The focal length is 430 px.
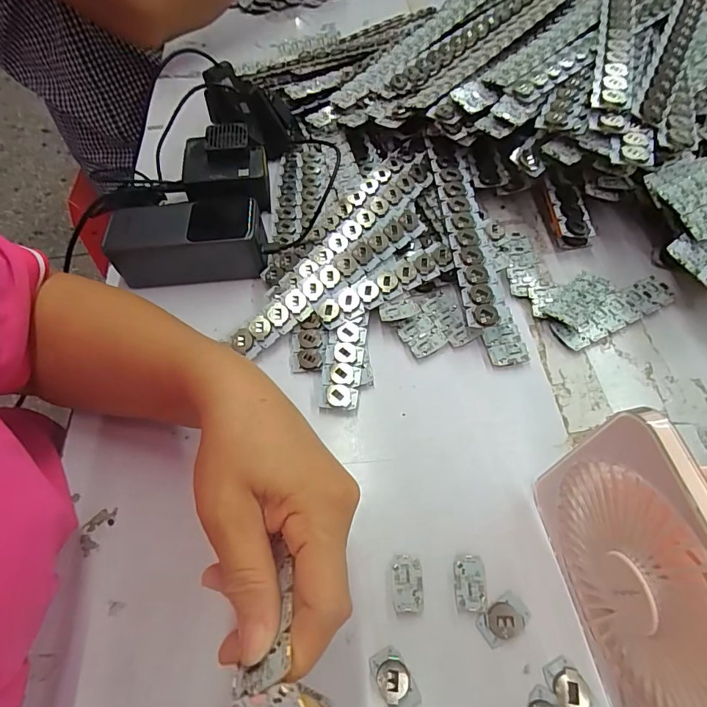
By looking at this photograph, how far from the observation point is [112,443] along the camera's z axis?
0.320m

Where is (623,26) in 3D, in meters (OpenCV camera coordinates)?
(0.239, -0.289, 0.392)

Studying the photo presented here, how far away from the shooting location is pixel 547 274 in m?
0.382

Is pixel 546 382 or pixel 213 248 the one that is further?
pixel 213 248

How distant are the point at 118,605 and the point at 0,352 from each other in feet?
0.561

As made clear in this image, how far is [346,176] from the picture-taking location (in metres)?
0.436

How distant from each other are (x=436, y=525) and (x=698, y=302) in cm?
28.4

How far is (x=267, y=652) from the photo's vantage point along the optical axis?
170mm

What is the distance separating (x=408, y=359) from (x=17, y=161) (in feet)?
7.384

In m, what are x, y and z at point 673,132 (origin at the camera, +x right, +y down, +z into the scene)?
(0.251, -0.173, 0.346)

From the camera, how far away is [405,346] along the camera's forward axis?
1.139 feet

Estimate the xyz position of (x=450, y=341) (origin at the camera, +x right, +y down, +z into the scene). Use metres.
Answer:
(0.078, -0.009, 0.347)

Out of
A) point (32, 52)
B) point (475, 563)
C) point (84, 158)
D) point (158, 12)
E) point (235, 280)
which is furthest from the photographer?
point (84, 158)

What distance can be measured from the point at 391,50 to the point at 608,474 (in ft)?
1.600

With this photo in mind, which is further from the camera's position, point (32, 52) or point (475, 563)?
point (32, 52)

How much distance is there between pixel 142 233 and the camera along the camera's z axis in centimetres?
36.9

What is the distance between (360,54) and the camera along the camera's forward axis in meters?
0.505

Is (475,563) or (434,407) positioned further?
(434,407)

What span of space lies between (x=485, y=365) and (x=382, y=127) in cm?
26.3

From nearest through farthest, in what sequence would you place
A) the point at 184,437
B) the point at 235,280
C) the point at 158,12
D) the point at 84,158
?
the point at 184,437, the point at 235,280, the point at 158,12, the point at 84,158

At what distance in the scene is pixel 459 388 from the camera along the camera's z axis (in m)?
0.328

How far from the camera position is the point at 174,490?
29.6 cm

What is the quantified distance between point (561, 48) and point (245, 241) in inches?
13.32
